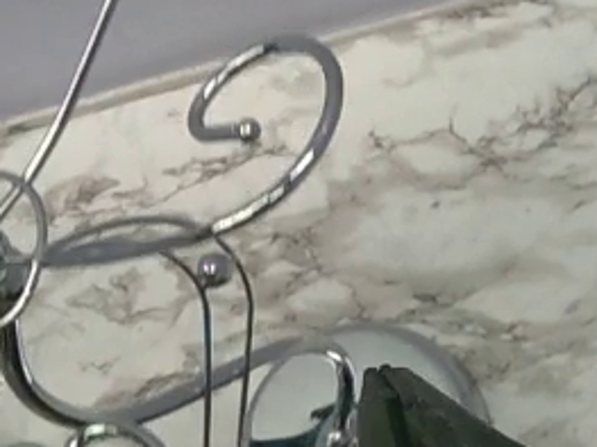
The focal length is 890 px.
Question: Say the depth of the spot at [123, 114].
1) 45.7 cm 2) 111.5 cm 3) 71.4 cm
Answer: 3)

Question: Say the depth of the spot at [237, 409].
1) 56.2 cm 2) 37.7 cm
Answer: 1)

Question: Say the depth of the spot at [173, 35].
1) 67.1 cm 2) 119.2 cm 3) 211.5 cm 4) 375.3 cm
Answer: 1)

